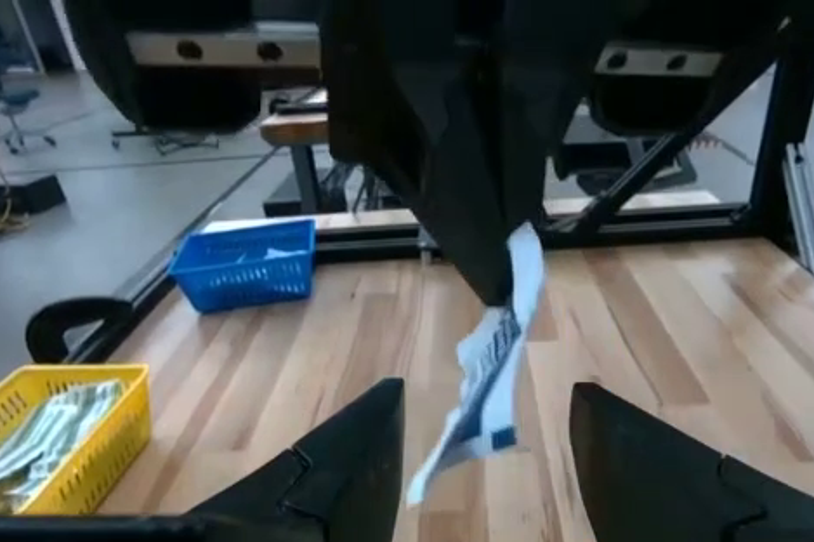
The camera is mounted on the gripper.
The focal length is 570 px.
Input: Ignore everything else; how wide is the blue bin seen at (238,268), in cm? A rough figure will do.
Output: about 15 cm
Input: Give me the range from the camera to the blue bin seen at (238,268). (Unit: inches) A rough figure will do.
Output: about 24 in
